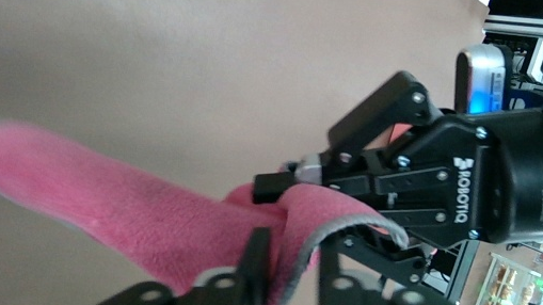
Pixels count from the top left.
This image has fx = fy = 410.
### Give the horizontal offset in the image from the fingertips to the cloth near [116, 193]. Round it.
8 cm to the left

